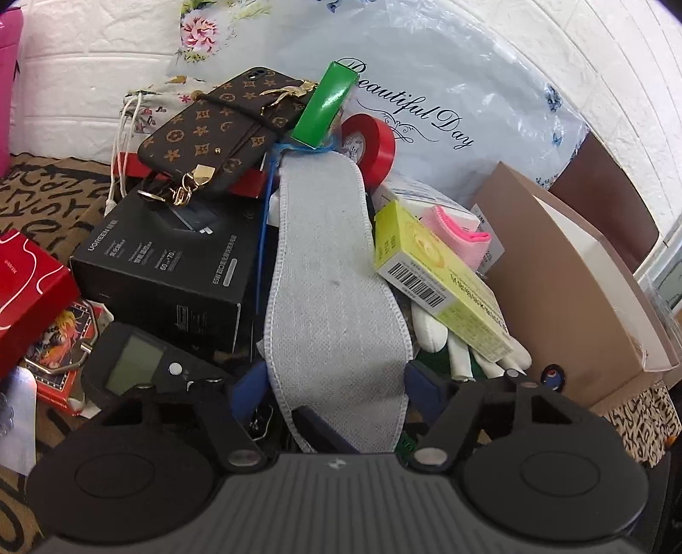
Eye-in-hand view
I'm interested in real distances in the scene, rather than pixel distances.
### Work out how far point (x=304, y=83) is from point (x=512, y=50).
22.6 centimeters

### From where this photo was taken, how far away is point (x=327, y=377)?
14.1 centimeters

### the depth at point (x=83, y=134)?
23.6 centimeters

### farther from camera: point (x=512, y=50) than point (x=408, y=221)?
yes

